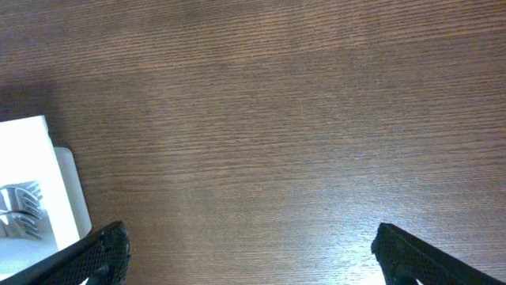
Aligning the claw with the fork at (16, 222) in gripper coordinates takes 214 mm to the left and 92 mm down.
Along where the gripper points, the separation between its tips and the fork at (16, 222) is 108 mm.
